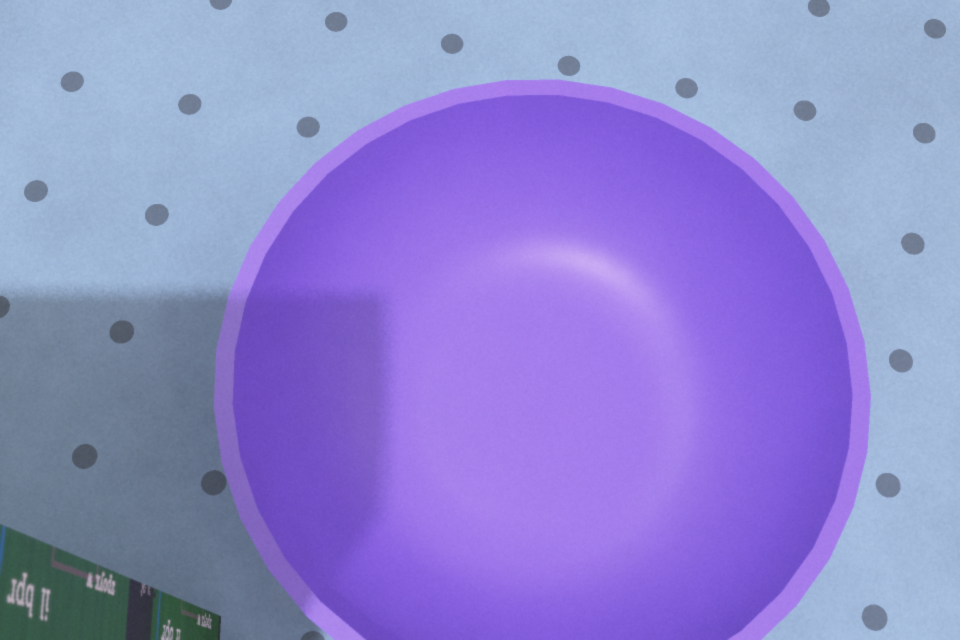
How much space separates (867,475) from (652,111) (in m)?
0.078

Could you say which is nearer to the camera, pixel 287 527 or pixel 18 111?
pixel 287 527

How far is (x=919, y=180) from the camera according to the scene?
0.250m

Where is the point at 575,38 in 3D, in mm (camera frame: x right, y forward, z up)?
(20, 258, 58)

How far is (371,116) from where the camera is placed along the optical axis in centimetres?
25.2

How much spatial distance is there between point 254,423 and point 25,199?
7.5 cm

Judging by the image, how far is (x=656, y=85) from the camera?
0.255m

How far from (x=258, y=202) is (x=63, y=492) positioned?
6.6 centimetres

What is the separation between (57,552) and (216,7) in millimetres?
157

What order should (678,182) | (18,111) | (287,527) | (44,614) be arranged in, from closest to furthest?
(44,614)
(287,527)
(678,182)
(18,111)

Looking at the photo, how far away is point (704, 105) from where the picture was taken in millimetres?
254

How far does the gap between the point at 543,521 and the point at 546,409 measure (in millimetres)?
20

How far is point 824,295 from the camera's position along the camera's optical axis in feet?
0.695

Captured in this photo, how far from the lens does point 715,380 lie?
23.0 cm

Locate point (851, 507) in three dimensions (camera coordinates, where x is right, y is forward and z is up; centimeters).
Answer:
(5.9, 19.9, -3.0)

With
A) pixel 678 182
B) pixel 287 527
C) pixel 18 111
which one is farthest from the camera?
pixel 18 111

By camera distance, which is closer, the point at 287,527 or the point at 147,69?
the point at 287,527

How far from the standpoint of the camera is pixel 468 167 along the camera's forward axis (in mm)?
230

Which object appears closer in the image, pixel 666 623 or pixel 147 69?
pixel 666 623

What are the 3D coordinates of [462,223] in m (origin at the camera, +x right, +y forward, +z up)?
(-0.003, 0.235, 0.018)

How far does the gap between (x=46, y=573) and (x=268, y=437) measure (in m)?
0.086

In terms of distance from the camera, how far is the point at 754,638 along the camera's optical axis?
0.193 meters

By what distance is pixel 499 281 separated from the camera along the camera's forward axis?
0.238m
